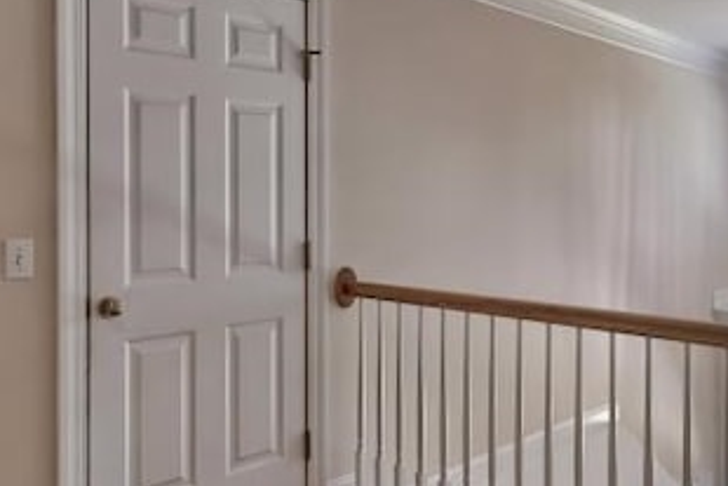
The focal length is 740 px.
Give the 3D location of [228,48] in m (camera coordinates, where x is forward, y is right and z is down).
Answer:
(2.69, -0.46, -0.69)

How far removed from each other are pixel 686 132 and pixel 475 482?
3036 millimetres

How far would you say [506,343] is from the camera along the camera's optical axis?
3699 millimetres

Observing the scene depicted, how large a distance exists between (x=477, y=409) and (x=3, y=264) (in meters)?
2.20

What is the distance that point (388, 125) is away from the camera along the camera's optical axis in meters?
3.20

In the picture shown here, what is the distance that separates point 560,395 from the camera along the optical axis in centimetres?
402

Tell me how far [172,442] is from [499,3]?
253cm

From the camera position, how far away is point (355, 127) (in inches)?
121

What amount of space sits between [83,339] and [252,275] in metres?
0.63

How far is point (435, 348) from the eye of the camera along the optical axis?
337 centimetres

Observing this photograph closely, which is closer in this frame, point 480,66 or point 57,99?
point 57,99

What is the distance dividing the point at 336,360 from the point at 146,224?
97 cm

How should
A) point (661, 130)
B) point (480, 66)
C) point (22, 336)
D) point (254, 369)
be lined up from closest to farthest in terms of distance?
point (22, 336)
point (254, 369)
point (480, 66)
point (661, 130)

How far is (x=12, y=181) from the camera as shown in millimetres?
2243

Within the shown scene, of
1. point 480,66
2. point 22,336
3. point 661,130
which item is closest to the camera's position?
point 22,336

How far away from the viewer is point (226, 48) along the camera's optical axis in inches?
105

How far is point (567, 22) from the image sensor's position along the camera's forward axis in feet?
13.4

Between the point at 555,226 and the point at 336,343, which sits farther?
the point at 555,226

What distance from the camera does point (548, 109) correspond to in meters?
4.00

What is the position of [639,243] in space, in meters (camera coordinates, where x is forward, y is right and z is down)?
(4.68, 1.81, 0.00)

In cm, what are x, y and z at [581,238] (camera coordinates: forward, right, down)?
(425, 129, -3)

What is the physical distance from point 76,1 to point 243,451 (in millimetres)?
1606
